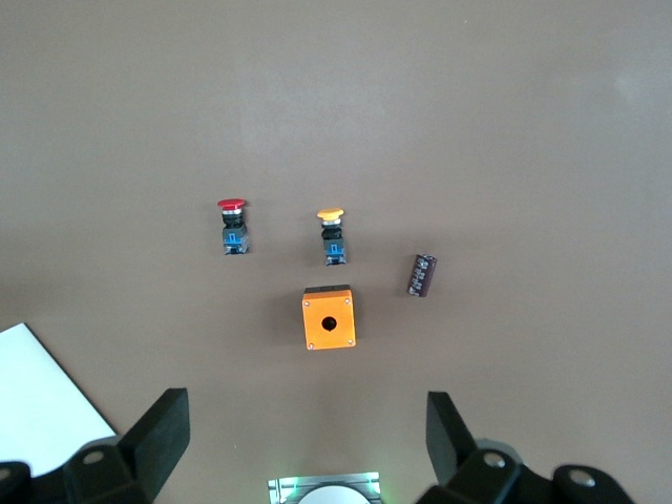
How far forward is the orange box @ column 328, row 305, measured from the fingertips along where the gripper points in millimeters? 414
